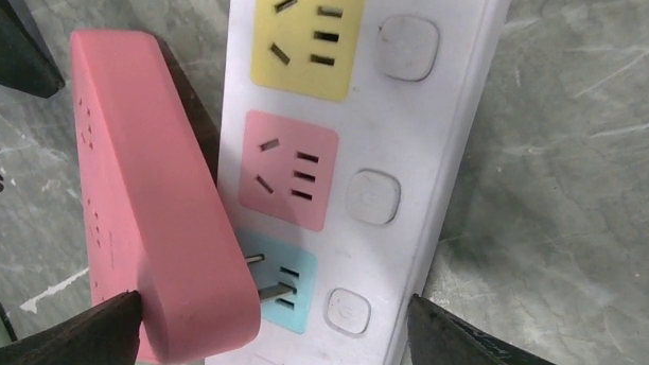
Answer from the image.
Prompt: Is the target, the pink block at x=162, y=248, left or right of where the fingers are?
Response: For the pink block at x=162, y=248, it's left.

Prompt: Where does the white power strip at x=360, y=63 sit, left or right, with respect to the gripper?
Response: Should be right.

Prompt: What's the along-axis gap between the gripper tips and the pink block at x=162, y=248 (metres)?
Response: The pink block at x=162, y=248: 0.006 m.

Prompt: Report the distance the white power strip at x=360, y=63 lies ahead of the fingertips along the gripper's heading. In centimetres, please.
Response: Around 4.0 cm forward.

